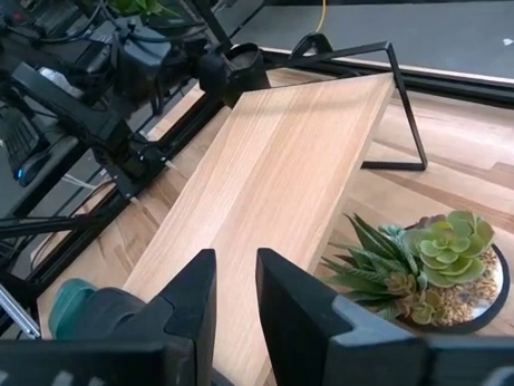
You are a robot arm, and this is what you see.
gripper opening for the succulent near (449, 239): 63 mm
